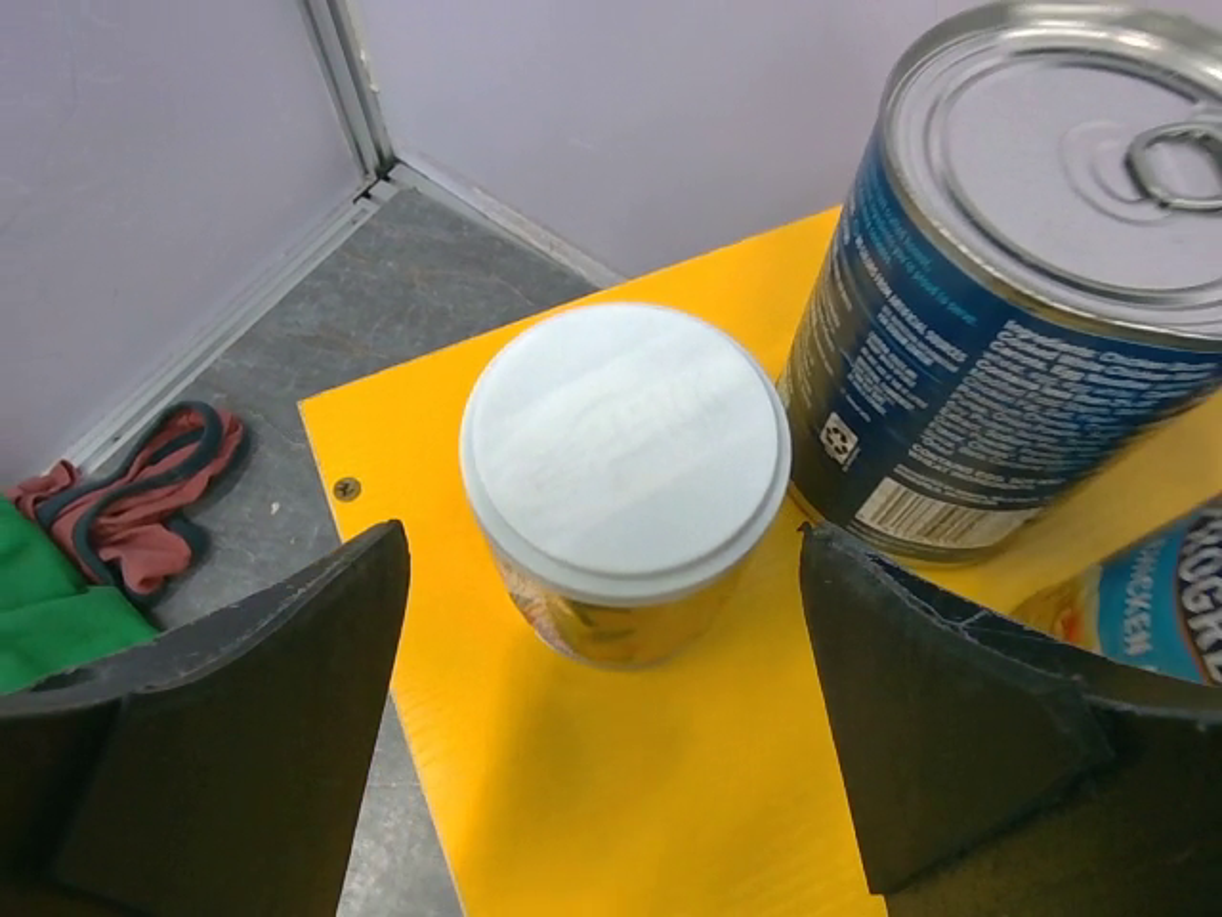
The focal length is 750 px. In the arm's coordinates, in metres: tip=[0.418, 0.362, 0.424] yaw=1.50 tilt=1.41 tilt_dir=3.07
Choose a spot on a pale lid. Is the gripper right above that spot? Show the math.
Pale lid: pixel (625, 447)
Where the gripper would land: (601, 544)
Offset right in the image ≈ 0.004 m
Offset up in the image ≈ 0.015 m
Image right, in the arm's axes = (cos(yaw), sin(yaw)) = (cos(1.50), sin(1.50)) = (0.071, 0.997)
Image up, in the arm's axes = (-sin(yaw), cos(yaw)) = (-0.997, 0.071)
Move = offset right · image right + offset up · image up = 0.004 · (0.071, 0.997) + 0.015 · (-0.997, 0.071) = (-0.015, 0.005) m
Goal = tip + move = (0.418, 0.362) + (-0.015, 0.005) = (0.403, 0.367) m
Distance to move = √((-0.015)² + 0.005²) = 0.016 m
Lined up (within 0.02 m)? 0.016 < 0.02, so yes
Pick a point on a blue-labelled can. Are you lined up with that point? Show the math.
Blue-labelled can: pixel (1016, 306)
Where the gripper would land: (601, 544)
Offset right in the image ≈ 0.067 m
Offset up in the image ≈ 0.022 m
Image right, in the arm's axes = (cos(yaw), sin(yaw)) = (cos(1.50), sin(1.50)) = (0.071, 0.997)
Image up, in the arm's axes = (-sin(yaw), cos(yaw)) = (-0.997, 0.071)
Move = offset right · image right + offset up · image up = 0.067 · (0.071, 0.997) + 0.022 · (-0.997, 0.071) = (-0.017, 0.068) m
Goal = tip + move = (0.418, 0.362) + (-0.017, 0.068) = (0.401, 0.430) m
Distance to move = √((-0.017)² + 0.068²) = 0.070 m
Lined up (within 0.02 m)? 0.070 ≥ 0.02, so no
